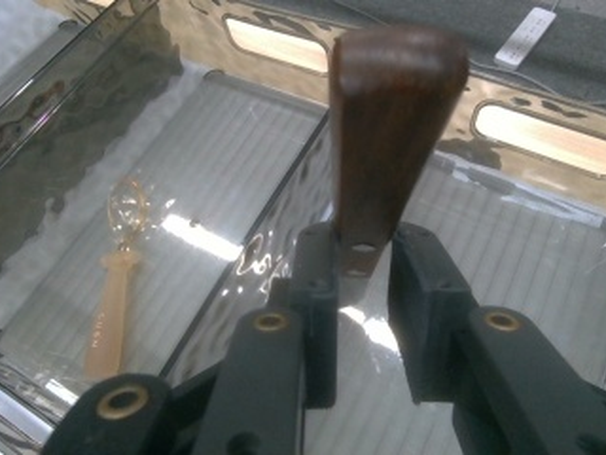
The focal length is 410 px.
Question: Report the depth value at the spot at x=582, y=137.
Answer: About 8.3 inches.

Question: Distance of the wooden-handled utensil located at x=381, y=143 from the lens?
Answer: Around 2.4 inches.

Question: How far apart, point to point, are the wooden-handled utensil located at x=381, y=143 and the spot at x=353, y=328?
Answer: Just about 7.6 inches.

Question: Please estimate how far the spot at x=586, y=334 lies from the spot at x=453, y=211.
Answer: Estimated: 4.0 inches.

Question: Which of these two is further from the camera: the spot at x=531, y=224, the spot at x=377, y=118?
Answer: That's the spot at x=531, y=224.

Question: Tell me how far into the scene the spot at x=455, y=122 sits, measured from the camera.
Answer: Maybe 9.9 inches.

